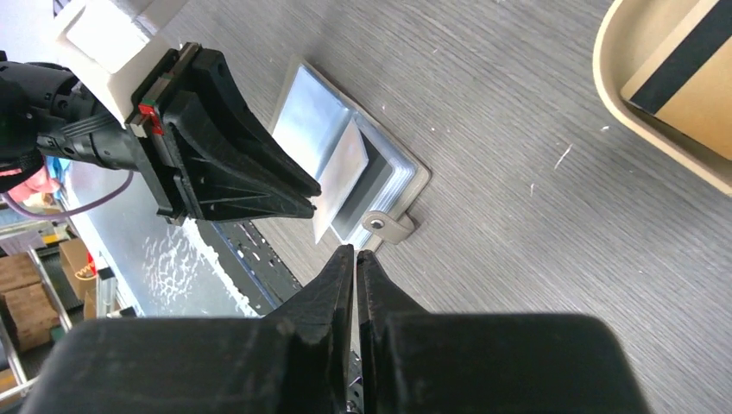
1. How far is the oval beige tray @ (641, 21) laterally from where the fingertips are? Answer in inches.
Right by 5.2 in
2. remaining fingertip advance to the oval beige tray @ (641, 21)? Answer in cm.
9.4 cm
